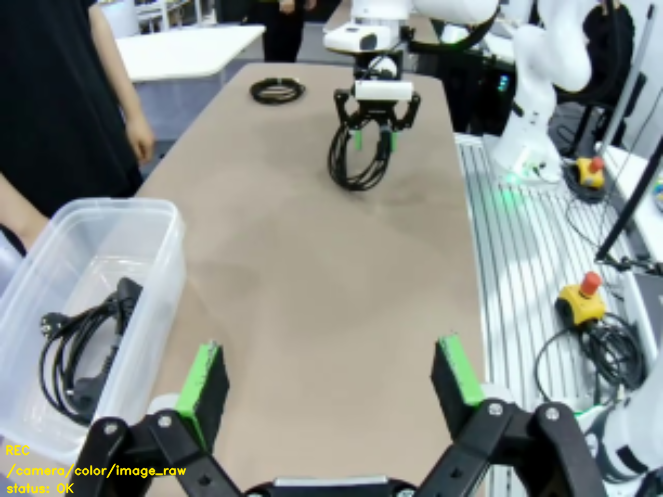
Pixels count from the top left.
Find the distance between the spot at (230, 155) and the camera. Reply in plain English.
Somewhere near 704 millimeters.
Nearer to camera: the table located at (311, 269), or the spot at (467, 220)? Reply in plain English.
The table located at (311, 269), I think.
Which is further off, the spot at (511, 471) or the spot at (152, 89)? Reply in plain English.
The spot at (152, 89) is the farther one.
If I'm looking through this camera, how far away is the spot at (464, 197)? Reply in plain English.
Maybe 644 millimeters.
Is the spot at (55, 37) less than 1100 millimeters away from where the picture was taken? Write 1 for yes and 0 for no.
1
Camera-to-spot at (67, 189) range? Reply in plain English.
Estimated at 592 millimeters.
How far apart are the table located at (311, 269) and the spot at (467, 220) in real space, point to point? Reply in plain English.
Straight line: 282 millimeters.
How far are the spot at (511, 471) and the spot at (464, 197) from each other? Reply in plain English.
It's about 475 millimeters.
